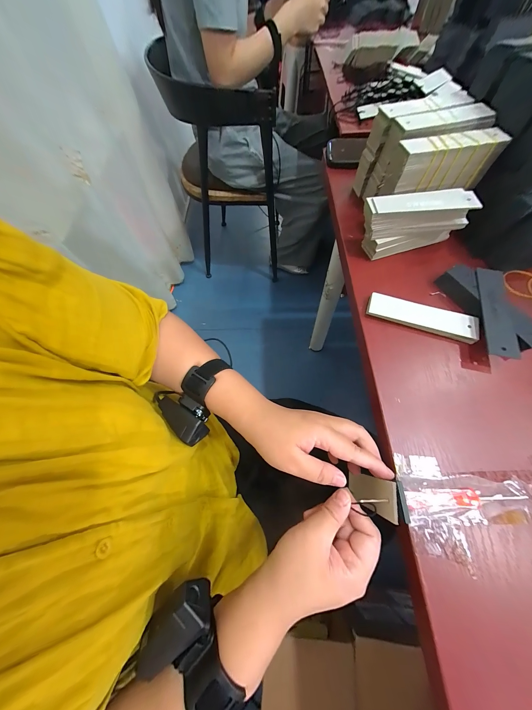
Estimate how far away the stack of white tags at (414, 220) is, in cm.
32.0
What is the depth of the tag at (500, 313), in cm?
27.6
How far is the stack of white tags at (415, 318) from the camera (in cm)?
28.8
